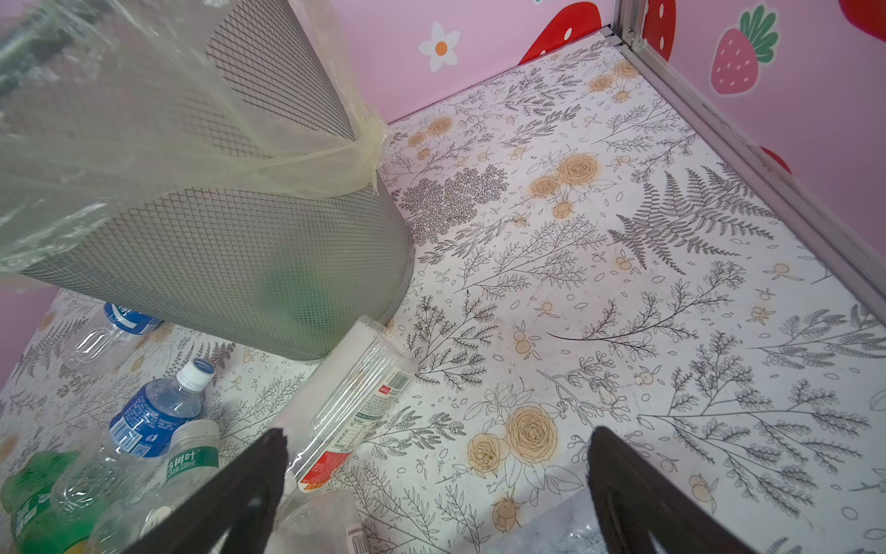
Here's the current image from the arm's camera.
### Determine whether the green-printed label @ (201, 456) is positioned to the right of the gripper in the frame. (yes/no)
no

### Forward distance along the tool axis, fingertips to the green-printed label @ (201, 456)? Give it in cm.
13.4 cm

